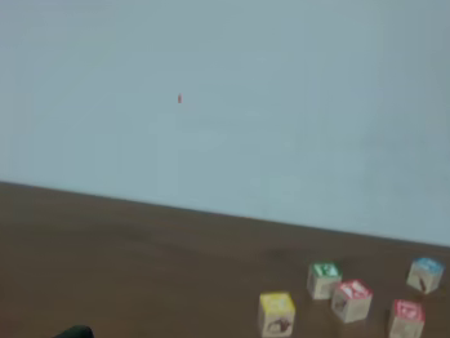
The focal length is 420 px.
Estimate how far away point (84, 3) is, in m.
0.551
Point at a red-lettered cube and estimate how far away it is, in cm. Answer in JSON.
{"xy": [405, 315], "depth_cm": 41.7}
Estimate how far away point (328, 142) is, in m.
0.595
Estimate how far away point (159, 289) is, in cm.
45.6
